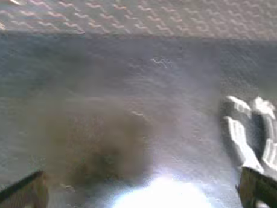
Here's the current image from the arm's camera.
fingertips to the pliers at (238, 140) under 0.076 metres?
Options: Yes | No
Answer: No
